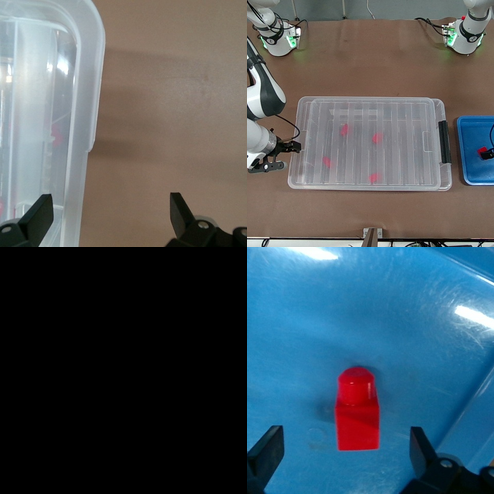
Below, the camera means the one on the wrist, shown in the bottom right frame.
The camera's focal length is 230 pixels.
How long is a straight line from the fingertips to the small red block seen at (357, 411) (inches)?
1.1 in, roughly.

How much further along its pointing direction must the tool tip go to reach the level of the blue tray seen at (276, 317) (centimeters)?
0.6 cm.

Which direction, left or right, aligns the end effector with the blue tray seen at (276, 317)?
Going by the photo, left.

